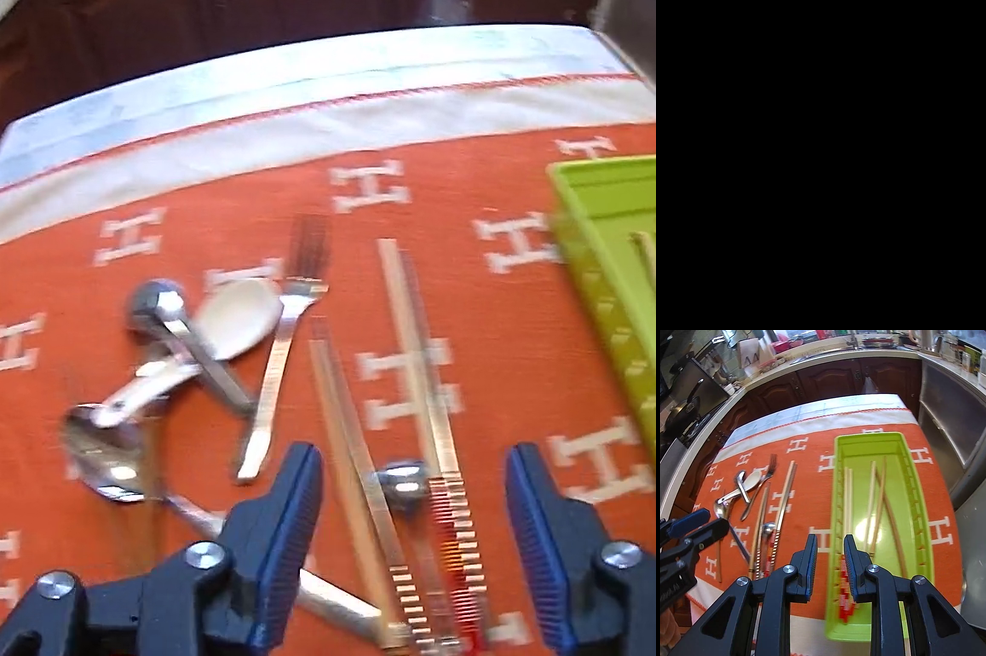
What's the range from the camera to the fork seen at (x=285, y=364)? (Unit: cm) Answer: About 28.2 cm
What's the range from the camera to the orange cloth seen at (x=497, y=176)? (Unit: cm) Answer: About 34.0 cm
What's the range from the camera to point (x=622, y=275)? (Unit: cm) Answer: About 28.5 cm
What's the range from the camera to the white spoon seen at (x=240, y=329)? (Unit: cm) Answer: About 28.9 cm
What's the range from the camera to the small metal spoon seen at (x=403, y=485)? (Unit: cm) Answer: About 23.7 cm
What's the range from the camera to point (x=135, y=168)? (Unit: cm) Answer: About 39.2 cm
